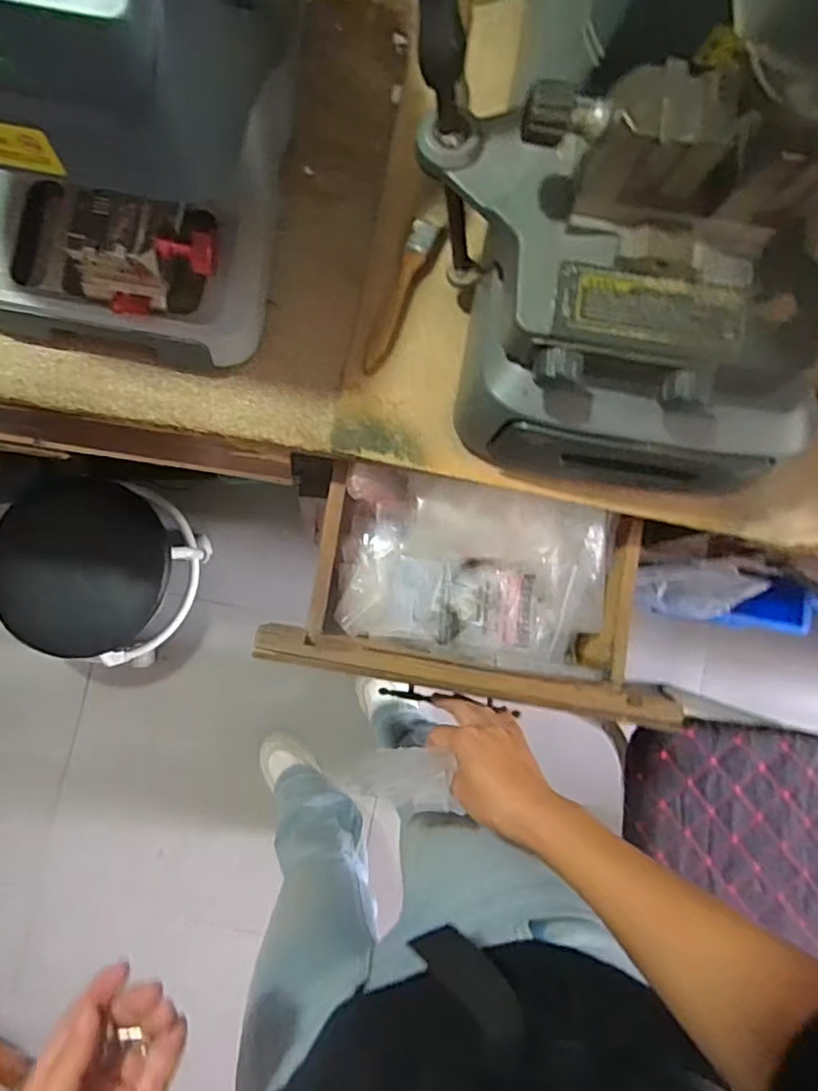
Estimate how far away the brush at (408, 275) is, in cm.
49.9
